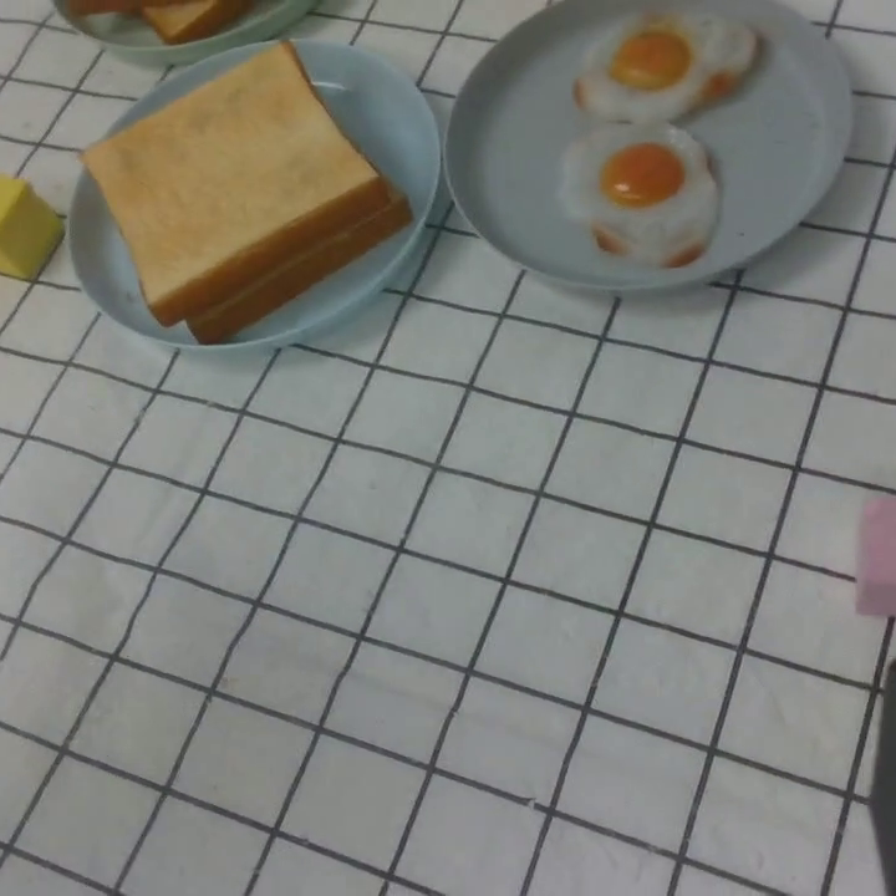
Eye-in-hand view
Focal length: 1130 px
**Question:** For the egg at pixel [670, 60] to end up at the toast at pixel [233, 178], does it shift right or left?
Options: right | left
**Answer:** left

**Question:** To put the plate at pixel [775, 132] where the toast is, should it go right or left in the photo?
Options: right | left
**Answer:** left

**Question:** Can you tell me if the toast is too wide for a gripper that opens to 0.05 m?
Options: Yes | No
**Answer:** Yes

